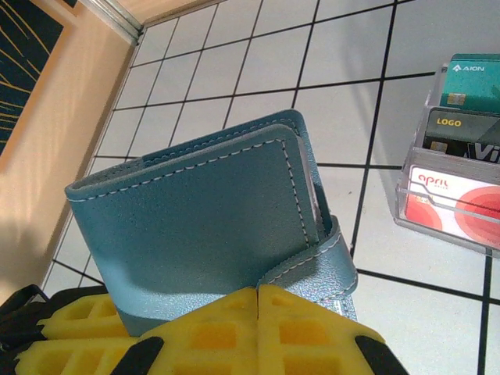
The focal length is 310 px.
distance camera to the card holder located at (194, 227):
84 millimeters
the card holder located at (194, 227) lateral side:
Left
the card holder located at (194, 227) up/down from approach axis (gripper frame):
Up 26 millimeters
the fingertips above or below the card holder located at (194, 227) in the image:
Below
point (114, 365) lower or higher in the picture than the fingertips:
Lower
